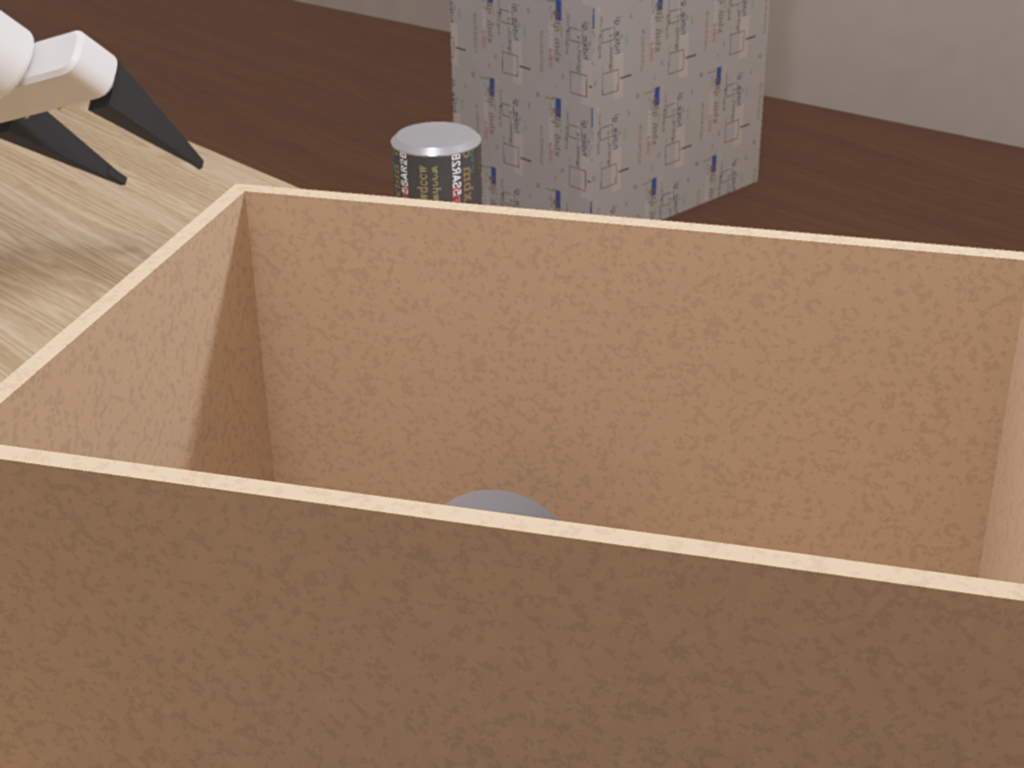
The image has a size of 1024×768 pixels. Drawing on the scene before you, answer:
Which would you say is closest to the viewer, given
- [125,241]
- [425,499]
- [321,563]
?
[321,563]

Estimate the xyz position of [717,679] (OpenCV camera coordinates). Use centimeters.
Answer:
(6.5, 9.3, 47.5)

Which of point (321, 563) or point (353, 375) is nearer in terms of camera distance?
point (321, 563)

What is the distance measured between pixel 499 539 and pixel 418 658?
6.0 cm

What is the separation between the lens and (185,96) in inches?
150.09

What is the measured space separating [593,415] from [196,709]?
0.268m

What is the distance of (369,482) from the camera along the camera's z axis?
79.1cm

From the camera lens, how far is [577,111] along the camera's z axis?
281.1 centimetres

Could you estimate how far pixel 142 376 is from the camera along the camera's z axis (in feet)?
2.126

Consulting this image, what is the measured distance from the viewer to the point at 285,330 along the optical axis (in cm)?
76.0

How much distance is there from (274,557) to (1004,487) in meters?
0.323

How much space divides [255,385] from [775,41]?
3132 millimetres

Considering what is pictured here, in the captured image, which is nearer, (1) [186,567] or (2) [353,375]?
(1) [186,567]

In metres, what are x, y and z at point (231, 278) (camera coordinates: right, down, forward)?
(-0.135, -0.051, 0.725)

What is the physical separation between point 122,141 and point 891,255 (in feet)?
3.247

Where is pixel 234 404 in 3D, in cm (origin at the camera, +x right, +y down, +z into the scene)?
(-13.7, 1.0, 74.5)

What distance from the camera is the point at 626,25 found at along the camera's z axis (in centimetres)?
277.0

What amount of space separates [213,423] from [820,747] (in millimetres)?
358

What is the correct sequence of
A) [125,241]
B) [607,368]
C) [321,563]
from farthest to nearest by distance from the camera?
[125,241] → [607,368] → [321,563]

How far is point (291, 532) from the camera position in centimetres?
49.2

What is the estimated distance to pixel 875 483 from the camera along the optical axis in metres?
0.714

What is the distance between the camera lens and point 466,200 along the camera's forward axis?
1.099m
